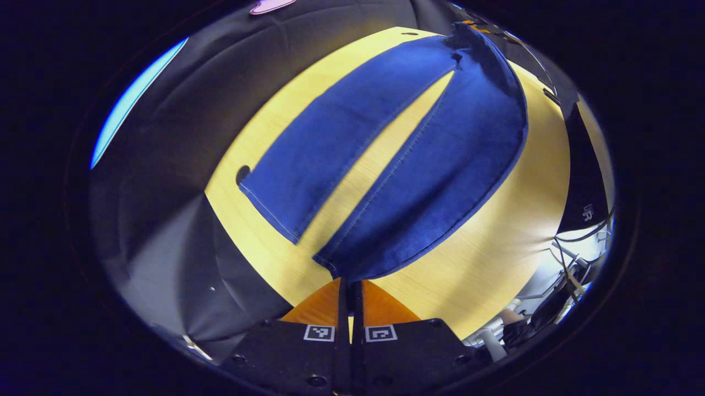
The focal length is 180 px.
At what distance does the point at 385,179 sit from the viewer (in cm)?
26.4

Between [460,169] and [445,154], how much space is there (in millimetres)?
35

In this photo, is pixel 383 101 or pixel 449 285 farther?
pixel 383 101

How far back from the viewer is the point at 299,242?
28.9 cm

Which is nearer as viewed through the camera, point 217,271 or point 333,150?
point 333,150

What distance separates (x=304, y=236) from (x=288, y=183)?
11.5 centimetres

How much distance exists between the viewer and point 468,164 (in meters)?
0.227

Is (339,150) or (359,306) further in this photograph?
(339,150)

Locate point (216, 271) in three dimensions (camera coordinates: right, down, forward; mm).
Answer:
(-410, 240, 376)

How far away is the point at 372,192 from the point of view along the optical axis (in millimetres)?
267

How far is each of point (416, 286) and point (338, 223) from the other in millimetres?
168

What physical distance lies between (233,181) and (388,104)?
1.306ft

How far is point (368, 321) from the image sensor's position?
0.069 m

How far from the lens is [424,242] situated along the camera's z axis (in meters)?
0.226

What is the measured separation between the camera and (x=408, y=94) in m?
0.275

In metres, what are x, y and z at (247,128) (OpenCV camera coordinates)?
(-0.282, -0.223, 0.376)

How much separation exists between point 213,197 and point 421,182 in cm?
49.0

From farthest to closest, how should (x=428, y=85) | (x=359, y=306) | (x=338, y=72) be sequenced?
(x=338, y=72)
(x=428, y=85)
(x=359, y=306)

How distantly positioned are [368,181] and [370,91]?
0.742 feet

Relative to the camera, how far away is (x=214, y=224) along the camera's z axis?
401 millimetres

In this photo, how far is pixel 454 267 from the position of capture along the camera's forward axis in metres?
0.216

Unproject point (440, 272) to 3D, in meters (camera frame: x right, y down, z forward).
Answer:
(0.133, 0.120, 0.220)

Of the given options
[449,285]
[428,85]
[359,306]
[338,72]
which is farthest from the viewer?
[338,72]
